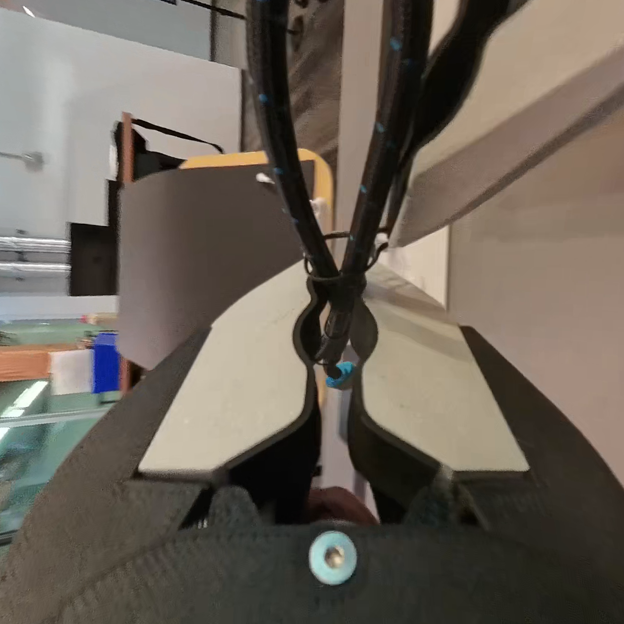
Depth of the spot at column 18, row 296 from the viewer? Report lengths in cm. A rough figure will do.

Approx. 357 cm

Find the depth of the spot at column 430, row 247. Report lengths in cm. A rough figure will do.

Approx. 51 cm

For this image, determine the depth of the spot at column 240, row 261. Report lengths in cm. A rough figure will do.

Approx. 50 cm

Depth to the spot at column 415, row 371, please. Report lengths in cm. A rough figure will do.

Approx. 8 cm

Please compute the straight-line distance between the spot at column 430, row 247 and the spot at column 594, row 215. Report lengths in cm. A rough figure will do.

Approx. 21 cm

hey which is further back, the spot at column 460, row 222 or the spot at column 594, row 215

The spot at column 460, row 222

